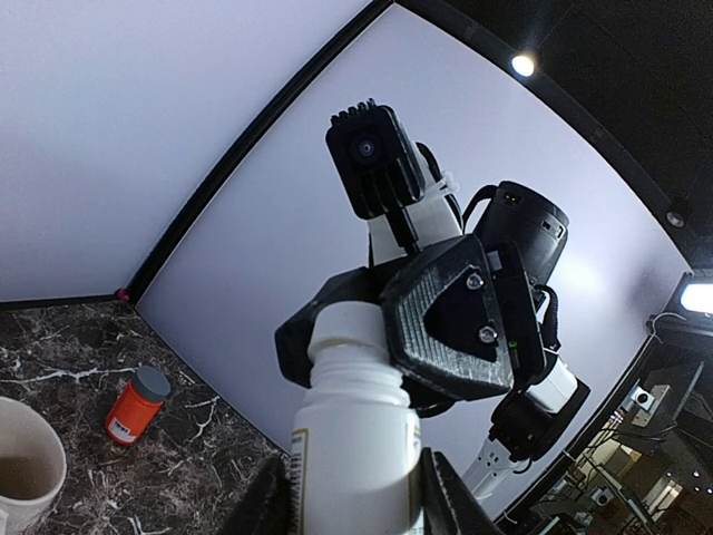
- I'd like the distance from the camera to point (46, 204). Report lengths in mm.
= 425
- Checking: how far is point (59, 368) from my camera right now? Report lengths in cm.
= 43.0
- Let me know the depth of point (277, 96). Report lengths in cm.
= 78.4
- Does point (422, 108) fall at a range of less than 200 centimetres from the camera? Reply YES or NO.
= YES
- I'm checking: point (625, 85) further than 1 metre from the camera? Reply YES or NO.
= YES
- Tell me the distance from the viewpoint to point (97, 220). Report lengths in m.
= 0.553
